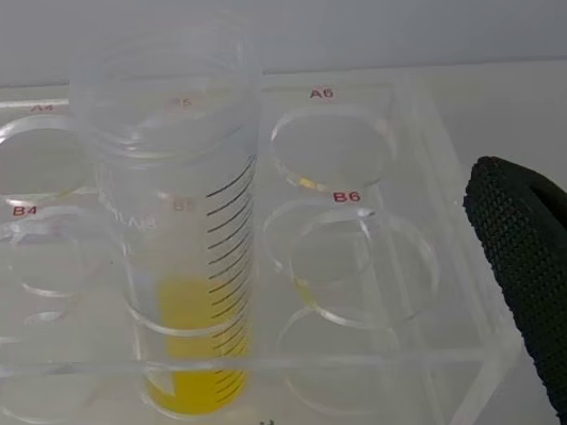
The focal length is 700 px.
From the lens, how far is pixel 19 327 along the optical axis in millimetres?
198

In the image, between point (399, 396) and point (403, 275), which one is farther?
point (403, 275)

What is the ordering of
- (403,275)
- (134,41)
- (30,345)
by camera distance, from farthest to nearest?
1. (134,41)
2. (403,275)
3. (30,345)

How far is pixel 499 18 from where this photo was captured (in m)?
0.304

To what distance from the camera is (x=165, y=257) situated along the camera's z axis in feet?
0.402

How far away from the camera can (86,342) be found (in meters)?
0.197

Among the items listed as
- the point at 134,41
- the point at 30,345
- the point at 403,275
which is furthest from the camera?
the point at 134,41

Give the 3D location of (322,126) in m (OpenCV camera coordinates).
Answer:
(0.009, -0.023, 0.188)

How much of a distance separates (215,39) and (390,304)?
13.4 cm

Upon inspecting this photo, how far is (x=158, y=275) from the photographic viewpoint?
126 mm

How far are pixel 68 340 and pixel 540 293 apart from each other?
0.135m

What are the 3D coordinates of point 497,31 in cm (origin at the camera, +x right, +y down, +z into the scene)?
(8.6, -7.5, 30.9)

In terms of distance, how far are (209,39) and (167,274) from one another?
0.595 feet

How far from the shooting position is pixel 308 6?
0.932ft

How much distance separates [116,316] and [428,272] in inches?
3.94

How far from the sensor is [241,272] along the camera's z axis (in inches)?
5.39

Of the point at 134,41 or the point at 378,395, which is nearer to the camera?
the point at 378,395

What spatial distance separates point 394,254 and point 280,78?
0.348 ft

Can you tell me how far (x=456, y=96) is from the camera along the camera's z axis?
0.990 ft

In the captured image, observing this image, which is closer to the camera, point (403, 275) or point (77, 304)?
point (77, 304)

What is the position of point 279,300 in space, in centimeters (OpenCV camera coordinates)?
(-0.2, 2.6, 20.8)

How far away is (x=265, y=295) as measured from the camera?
208 millimetres

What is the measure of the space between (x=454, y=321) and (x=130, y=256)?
0.130 m
